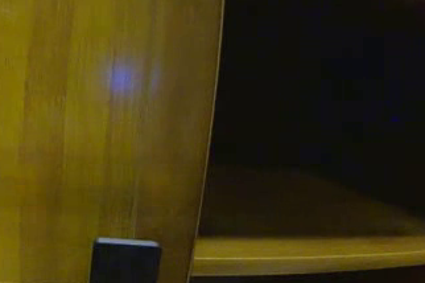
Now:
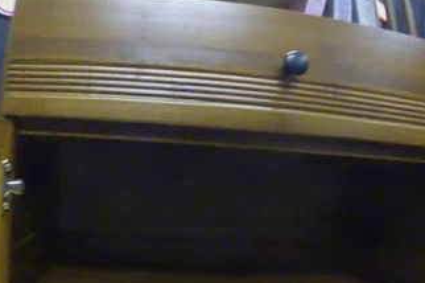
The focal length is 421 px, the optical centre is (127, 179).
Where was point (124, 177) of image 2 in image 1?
hidden
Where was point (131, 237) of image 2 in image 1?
hidden
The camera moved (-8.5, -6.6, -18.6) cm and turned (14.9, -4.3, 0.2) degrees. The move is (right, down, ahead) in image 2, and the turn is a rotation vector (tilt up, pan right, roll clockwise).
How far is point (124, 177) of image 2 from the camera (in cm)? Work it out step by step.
In image 1: hidden, so can't triangulate
Estimated depth ≈ 71.3 cm
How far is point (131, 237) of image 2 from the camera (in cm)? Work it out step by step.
In image 1: hidden, so can't triangulate
Estimated depth ≈ 71.2 cm
